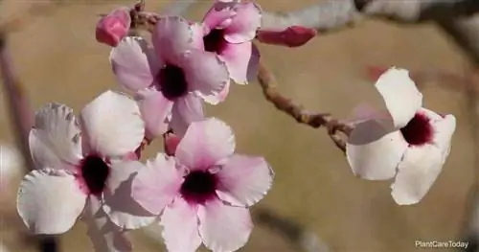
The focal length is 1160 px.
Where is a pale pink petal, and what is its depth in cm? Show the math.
Position in the image: (50, 201)
Edges: (22, 182), (76, 219)
Size in the image = sqrt((76 - 22)^2 + (219 - 182)^2) = 65 px
Real size: about 2.4 cm
Depth = focal length * real size / size in the image = 1160 * 2.4 / 65 = 42.8 cm
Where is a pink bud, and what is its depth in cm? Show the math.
Position in the image: (287, 35)
Edges: (258, 37), (316, 34)
Size in the image = sqrt((316 - 258)^2 + (37 - 34)^2) = 58 px
Real size: about 2.2 cm
Depth = focal length * real size / size in the image = 1160 * 2.2 / 58 = 44.0 cm
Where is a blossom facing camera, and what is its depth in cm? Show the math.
Position in the image: (400, 140)
Edges: (397, 68), (404, 204)
Size in the image = sqrt((404 - 397)^2 + (204 - 68)^2) = 136 px
Real size: about 5.2 cm
Depth = focal length * real size / size in the image = 1160 * 5.2 / 136 = 44.4 cm
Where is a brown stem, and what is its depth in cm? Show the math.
Position in the image: (300, 110)
Edges: (258, 79), (345, 141)
Size in the image = sqrt((345 - 258)^2 + (141 - 79)^2) = 107 px
Real size: about 4.6 cm
Depth = focal length * real size / size in the image = 1160 * 4.6 / 107 = 49.9 cm
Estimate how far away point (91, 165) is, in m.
0.432
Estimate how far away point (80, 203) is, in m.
0.424
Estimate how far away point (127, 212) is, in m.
0.415
